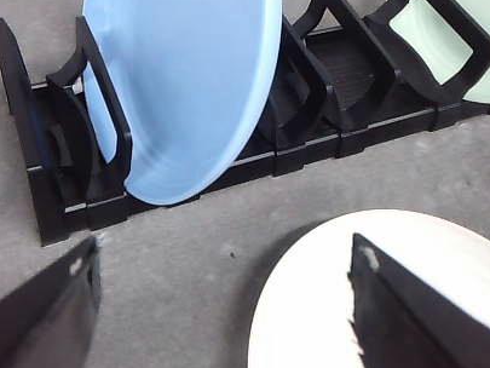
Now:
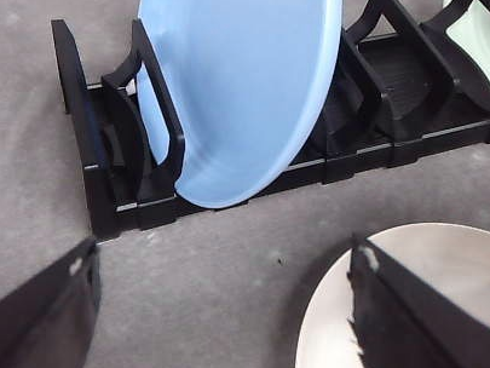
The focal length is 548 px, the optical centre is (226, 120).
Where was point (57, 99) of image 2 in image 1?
[0, 100]
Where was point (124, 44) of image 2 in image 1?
[69, 42]
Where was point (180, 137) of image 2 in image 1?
[127, 135]
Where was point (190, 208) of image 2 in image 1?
[141, 206]
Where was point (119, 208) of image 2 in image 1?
[67, 209]
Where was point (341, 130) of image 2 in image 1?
[290, 122]
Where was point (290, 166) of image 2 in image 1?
[240, 160]
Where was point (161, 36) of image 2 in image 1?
[107, 34]
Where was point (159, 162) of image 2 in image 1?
[107, 161]
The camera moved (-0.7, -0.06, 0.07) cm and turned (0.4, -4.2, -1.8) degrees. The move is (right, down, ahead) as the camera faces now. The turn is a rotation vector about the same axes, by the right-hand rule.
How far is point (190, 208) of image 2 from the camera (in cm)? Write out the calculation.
Same point in image 1: (141, 206)
Lens distortion: small
Without the rotation = (141, 206) rotated by (-0.4, 4.2, 1.8) degrees = (179, 207)
Shift in x = 179 - 190 = -11 px
Pixels from centre = 179 - 226 = -47 px
Depth = (focal length × move right - pixels from centre × move ahead) / shift = (548 × (-0.7) - (-47) × 0.07) / (-11) = (-383.6 - (-3.29)) / (-11) = -380.31 / (-11) = 34.6 cm
